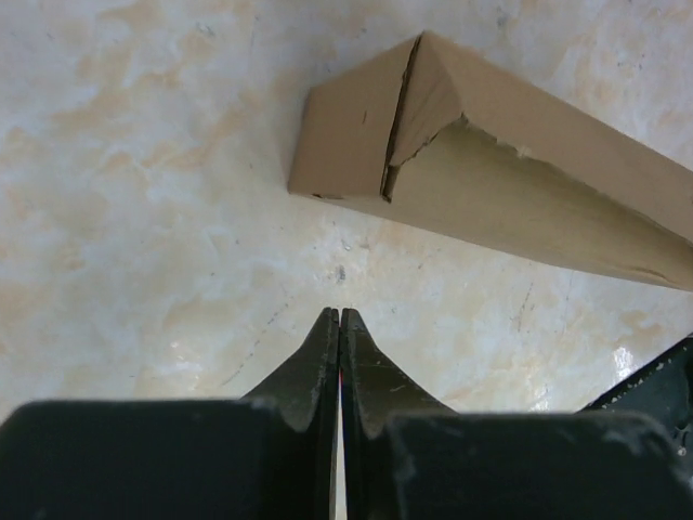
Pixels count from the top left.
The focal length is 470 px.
How far is point x=637, y=348 from me, looking through this camera?
Answer:
0.355 m
I'm checking: point x=308, y=81 further than 0.36 m from the camera? Answer yes or no.
Answer:
No
Depth to point x=167, y=51, please.
Answer:
0.195 m
Depth-wise, which is further back, point x=106, y=199 or point x=537, y=273?
Answer:
Point x=537, y=273
